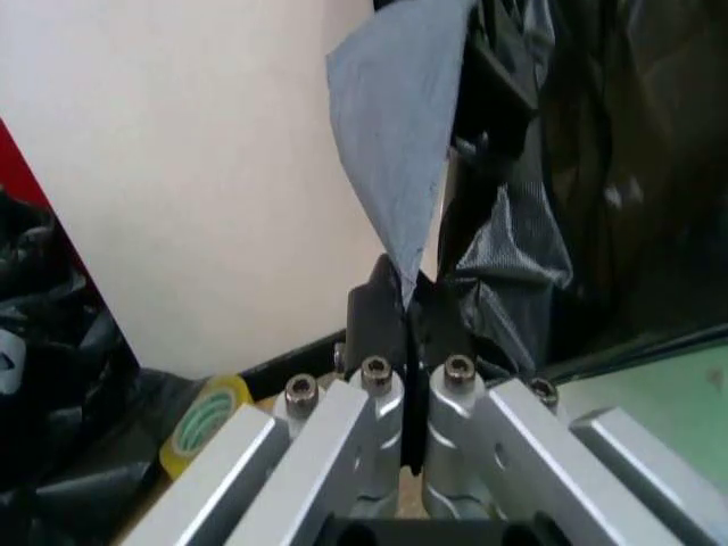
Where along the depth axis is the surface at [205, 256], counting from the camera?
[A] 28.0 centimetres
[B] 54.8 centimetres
B
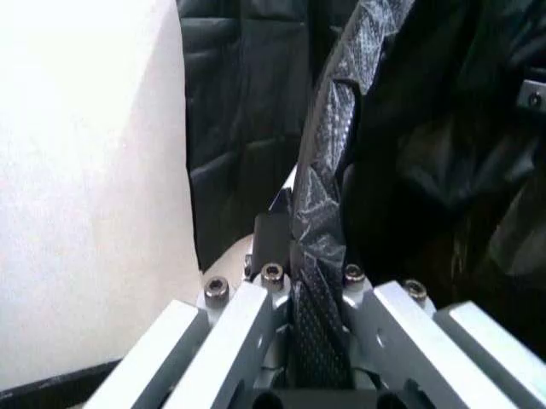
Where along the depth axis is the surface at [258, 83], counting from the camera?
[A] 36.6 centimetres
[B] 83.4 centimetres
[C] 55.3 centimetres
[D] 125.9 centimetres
A
